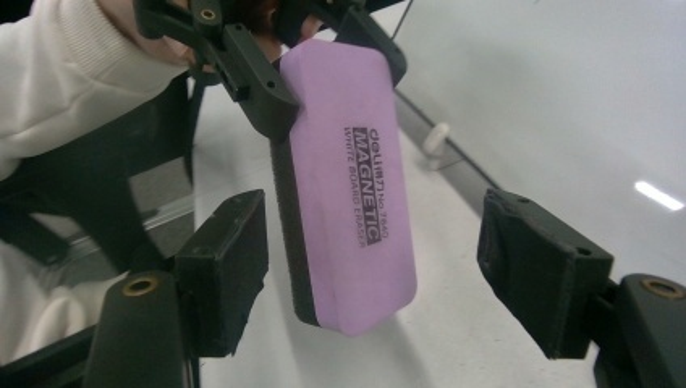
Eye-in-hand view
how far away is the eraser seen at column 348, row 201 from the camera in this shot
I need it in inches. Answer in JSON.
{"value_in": 5.6}
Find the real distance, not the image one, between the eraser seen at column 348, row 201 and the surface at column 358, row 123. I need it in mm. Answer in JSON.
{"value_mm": 31}
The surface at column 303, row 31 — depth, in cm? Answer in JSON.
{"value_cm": 17.9}
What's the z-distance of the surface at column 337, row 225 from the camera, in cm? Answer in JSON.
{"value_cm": 13.8}
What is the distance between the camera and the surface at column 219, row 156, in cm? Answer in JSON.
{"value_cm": 34.2}
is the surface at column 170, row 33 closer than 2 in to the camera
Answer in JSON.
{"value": false}
